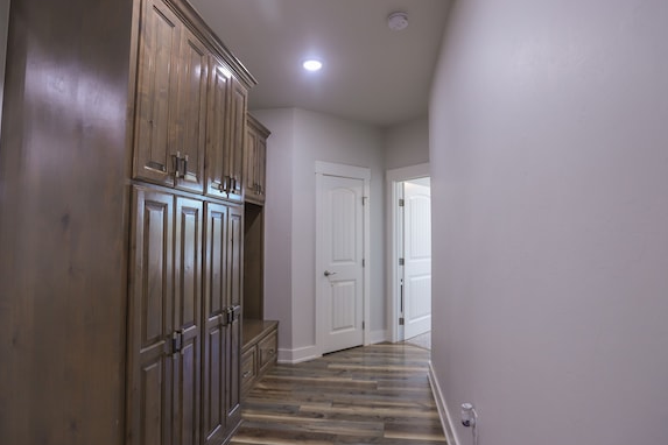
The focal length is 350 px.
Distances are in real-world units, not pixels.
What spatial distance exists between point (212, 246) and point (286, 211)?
1.80m

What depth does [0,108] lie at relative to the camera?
56.0 inches

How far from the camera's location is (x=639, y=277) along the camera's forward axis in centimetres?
59

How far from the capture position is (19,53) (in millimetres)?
1442

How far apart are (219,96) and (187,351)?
1444 millimetres

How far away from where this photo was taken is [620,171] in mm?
618

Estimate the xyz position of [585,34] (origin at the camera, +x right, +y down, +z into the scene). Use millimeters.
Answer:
(518, -388, 708)

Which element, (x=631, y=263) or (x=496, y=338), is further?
(x=496, y=338)

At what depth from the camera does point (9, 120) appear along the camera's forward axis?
143 cm

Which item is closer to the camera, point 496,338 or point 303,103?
point 496,338

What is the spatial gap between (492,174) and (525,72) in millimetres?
400

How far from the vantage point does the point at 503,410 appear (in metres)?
1.22

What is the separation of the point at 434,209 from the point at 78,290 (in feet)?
7.71

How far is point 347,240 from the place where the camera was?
4159 millimetres

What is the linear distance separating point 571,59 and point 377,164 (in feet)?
12.3

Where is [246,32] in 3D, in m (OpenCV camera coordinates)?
(-0.62, -1.36, 2.45)

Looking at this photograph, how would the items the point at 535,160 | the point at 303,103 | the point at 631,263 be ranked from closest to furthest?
the point at 631,263
the point at 535,160
the point at 303,103

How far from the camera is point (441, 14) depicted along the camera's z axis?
223 cm

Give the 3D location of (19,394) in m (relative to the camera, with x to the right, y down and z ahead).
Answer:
(-1.26, 0.69, 1.38)

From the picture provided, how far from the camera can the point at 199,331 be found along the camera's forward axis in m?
1.85

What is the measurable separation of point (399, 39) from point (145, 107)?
1.87 meters

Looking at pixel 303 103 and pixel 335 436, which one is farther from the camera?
pixel 303 103

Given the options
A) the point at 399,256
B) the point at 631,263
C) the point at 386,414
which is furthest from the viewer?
the point at 399,256
